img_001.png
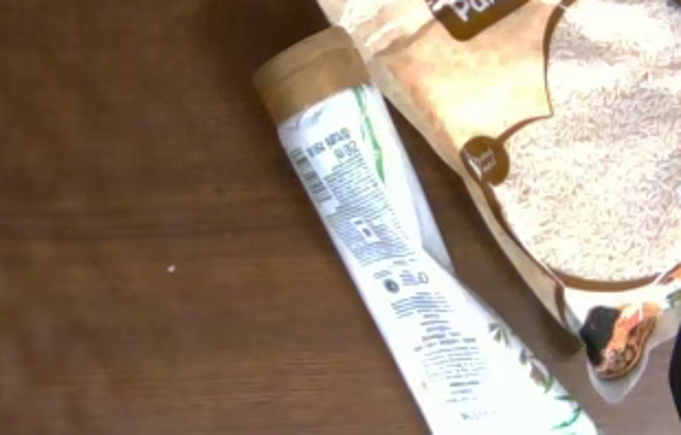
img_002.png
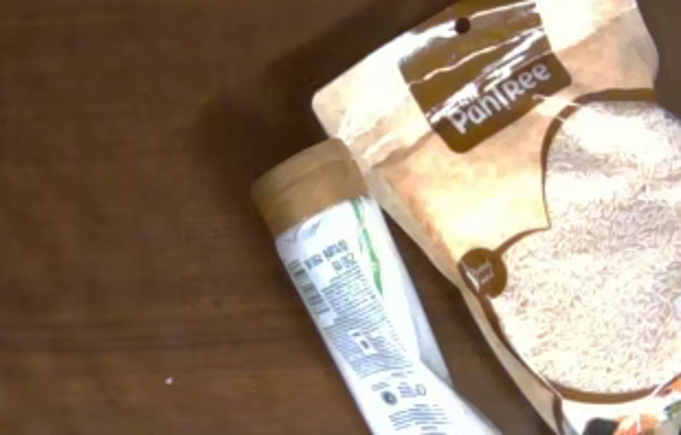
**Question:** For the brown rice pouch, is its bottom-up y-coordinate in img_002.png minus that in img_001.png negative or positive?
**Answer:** Negative

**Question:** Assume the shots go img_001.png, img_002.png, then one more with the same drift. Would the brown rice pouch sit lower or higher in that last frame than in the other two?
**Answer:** Lower

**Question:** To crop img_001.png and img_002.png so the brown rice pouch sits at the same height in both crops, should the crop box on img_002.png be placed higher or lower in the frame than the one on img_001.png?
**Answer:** Lower

